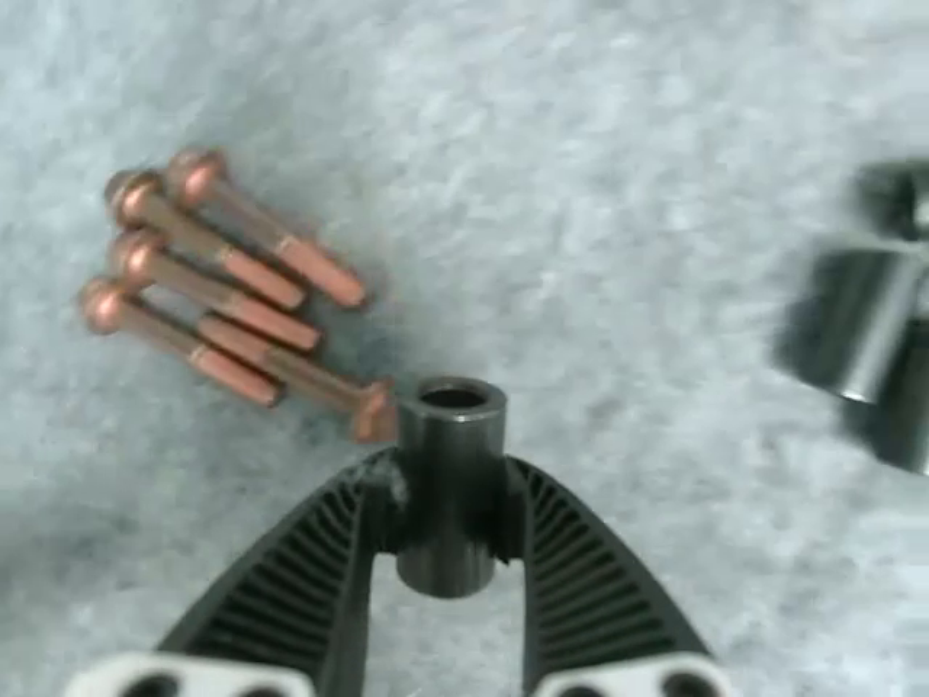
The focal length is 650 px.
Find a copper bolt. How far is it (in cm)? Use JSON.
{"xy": [195, 174], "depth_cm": 20.4}
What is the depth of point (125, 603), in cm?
21.6
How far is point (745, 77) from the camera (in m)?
0.172
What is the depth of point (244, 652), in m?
0.078
